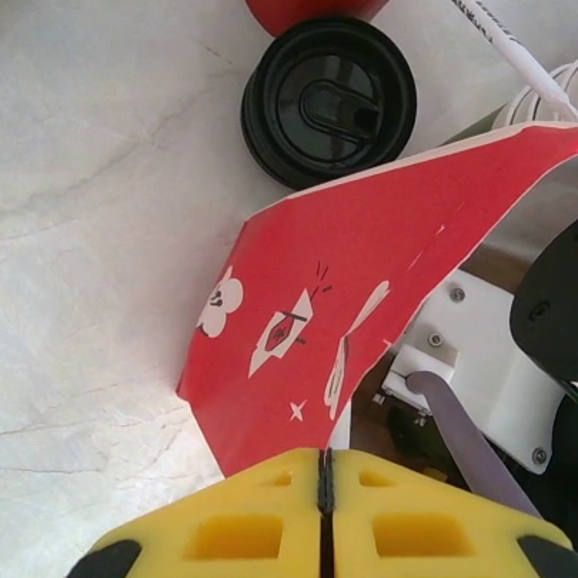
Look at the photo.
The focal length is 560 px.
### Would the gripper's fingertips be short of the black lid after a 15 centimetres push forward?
Yes

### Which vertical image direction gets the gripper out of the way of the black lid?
down

